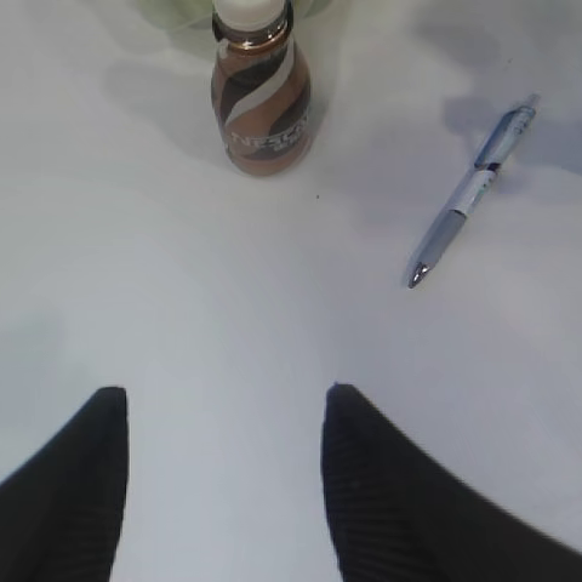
Q1. Check whether the coffee bottle lies right of the TCP.
1: Yes
2: No
A1. 1

Q2. Is the blue-grey pen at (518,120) left or right of the gripper, and by how much?
1: 18.9 cm right
2: 18.9 cm left
A2. 1

Q3. Depth estimate for the blue-grey pen, please.
1: 59.9 cm
2: 38.1 cm
A3. 2

